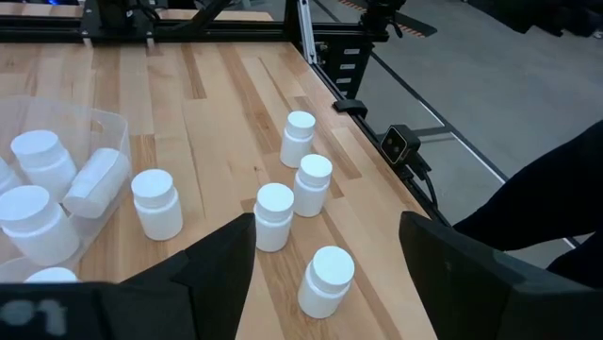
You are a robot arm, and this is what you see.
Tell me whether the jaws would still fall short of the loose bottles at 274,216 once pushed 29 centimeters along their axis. no
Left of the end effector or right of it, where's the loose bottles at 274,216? left
